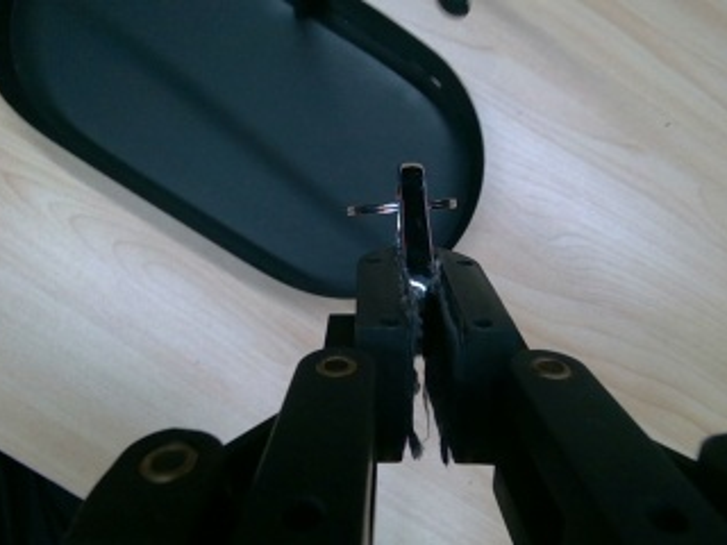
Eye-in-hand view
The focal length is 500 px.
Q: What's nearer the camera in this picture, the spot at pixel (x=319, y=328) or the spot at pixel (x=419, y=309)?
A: The spot at pixel (x=419, y=309)
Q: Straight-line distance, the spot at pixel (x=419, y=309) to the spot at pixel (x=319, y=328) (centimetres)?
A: 20.8 cm
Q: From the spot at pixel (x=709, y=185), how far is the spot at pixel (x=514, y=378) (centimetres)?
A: 31.4 cm
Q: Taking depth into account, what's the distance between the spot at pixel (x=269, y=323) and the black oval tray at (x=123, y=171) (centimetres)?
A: 12.4 cm
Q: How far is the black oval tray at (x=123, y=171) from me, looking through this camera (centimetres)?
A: 29.4 cm
